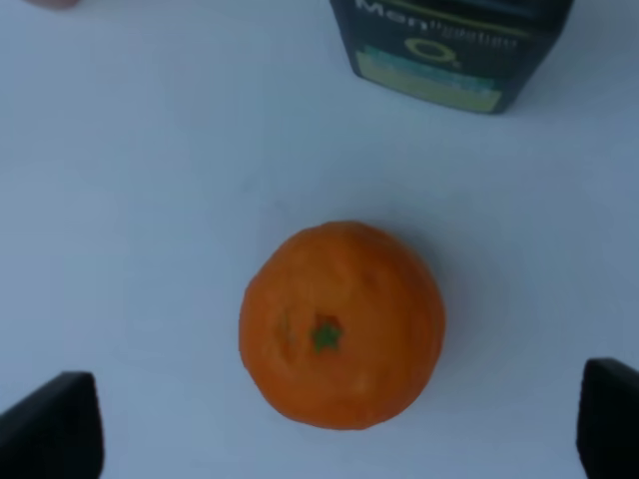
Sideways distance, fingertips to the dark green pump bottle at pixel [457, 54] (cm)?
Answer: Best guess: 3.6cm right.
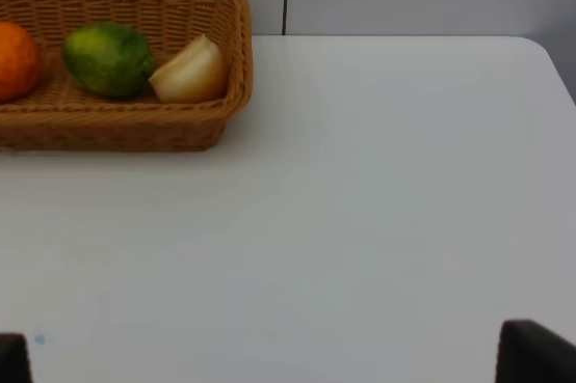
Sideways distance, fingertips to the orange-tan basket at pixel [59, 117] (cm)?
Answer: Best guess: 14.3cm left.
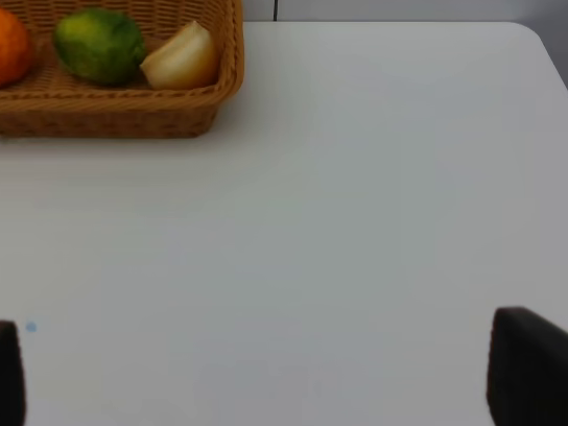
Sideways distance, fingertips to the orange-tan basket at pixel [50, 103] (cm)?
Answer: Best guess: 14.3cm left.
